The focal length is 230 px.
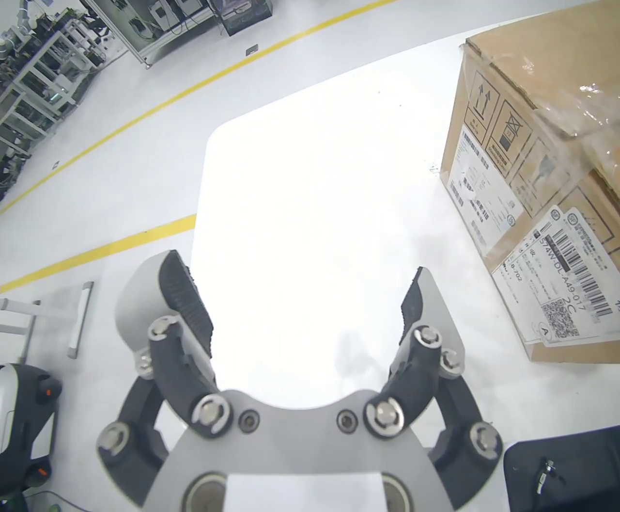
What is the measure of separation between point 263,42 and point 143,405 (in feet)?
8.491

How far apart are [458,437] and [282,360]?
0.248 m

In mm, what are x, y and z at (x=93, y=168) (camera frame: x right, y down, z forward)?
(-1989, -849, 2091)

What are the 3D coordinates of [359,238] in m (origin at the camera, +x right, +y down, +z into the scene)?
(0.077, -0.026, 0.314)

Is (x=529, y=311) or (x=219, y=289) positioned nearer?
(x=529, y=311)

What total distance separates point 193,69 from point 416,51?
2.549 metres

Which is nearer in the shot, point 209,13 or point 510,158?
point 510,158

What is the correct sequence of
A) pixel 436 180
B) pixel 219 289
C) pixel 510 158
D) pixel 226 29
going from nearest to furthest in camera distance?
pixel 510 158
pixel 436 180
pixel 219 289
pixel 226 29

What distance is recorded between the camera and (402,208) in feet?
1.009

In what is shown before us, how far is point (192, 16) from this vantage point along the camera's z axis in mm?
2227

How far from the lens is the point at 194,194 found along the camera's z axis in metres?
1.426

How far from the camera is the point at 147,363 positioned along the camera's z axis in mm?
84

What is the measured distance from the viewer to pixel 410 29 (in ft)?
4.389

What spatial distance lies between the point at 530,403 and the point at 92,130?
12.631ft

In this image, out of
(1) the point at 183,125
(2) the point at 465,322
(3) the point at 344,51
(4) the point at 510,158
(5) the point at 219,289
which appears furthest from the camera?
(1) the point at 183,125

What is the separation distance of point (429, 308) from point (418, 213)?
23.7 cm

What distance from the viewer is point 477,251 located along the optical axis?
259 mm

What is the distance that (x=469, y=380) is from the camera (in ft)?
0.727

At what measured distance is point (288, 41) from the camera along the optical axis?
1.726 meters

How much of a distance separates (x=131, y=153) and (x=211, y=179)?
2075 mm

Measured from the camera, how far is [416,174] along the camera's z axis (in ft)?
1.039

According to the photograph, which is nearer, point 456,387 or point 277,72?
point 456,387

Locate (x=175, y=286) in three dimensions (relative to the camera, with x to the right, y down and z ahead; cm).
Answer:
(-5.6, 1.2, 10.1)
